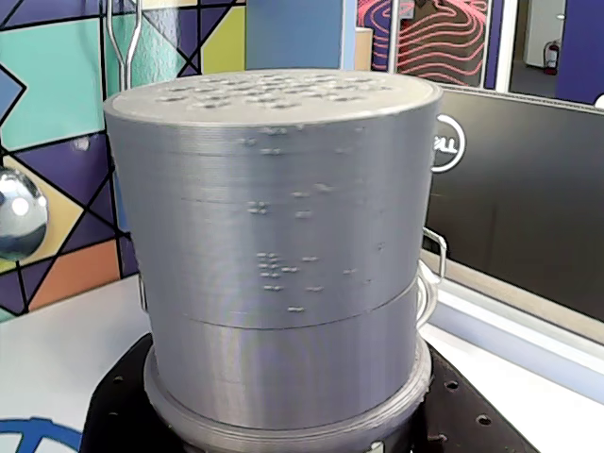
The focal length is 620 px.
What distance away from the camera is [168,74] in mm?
300

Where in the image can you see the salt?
[282, 208]

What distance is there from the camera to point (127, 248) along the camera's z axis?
1.038 ft

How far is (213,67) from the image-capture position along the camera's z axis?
1.044ft
